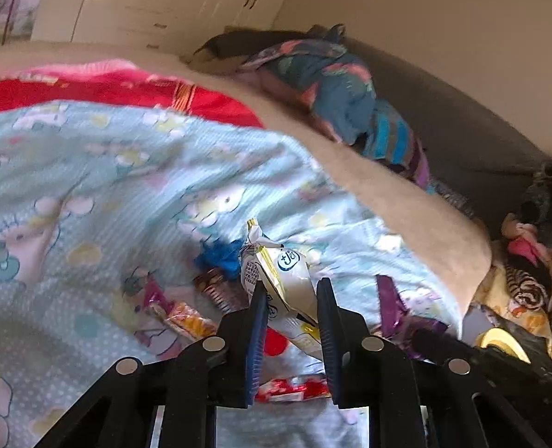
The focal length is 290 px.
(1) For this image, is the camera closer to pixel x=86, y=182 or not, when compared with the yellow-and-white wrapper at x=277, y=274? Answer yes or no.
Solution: no
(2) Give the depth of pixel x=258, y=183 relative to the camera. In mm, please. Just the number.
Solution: 449
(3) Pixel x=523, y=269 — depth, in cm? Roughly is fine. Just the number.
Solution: 80
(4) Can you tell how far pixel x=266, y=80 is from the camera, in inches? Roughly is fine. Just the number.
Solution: 56
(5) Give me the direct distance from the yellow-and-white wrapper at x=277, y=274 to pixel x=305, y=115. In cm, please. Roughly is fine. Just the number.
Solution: 134
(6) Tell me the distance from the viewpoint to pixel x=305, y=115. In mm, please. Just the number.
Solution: 1332
